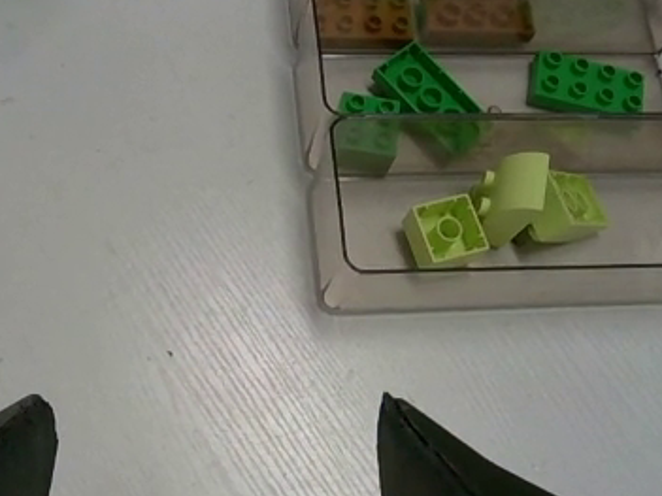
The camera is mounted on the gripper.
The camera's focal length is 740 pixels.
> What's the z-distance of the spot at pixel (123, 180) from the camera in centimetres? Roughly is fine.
39
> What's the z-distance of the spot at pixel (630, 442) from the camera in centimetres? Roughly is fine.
39
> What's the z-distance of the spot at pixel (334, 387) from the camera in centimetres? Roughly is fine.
37
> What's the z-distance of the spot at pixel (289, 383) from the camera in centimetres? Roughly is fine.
36
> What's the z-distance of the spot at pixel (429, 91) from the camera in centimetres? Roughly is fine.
43
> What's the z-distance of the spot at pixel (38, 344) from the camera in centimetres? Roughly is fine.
35
